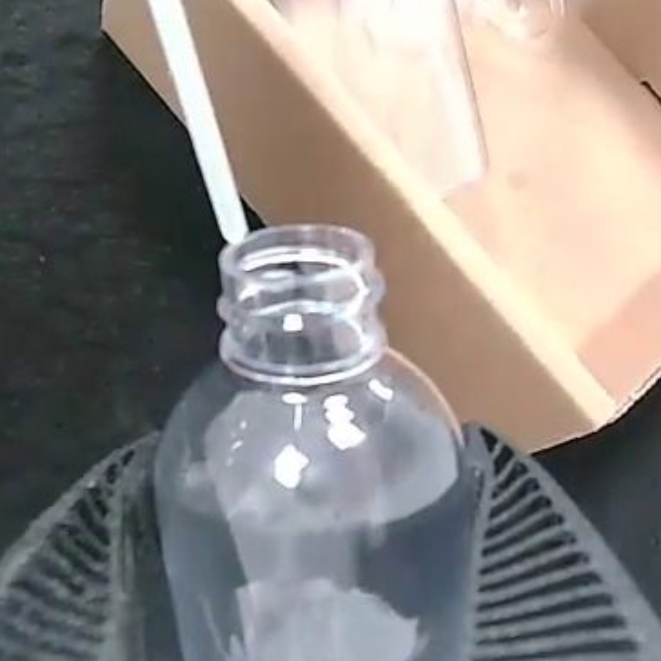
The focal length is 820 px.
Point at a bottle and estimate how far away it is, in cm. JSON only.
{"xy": [318, 487], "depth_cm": 10.3}
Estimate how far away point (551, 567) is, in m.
0.098
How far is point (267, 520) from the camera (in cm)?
10.4
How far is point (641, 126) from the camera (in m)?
0.266
